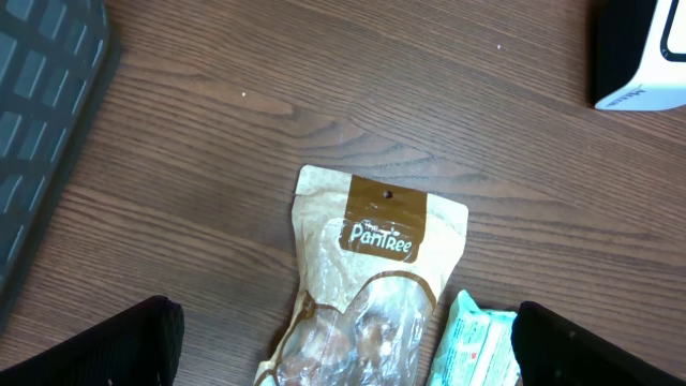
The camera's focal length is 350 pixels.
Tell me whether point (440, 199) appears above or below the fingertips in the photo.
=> In the photo, point (440, 199) is above the fingertips.
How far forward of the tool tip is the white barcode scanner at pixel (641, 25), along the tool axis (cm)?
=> Approximately 23.7cm.
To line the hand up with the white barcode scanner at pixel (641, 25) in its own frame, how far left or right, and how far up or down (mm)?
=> The in-plane displacement from the gripper axis to the white barcode scanner at pixel (641, 25) amounts to 238mm to the right and 72mm up.
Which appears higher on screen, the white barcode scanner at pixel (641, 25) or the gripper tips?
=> The white barcode scanner at pixel (641, 25) is higher in the image.
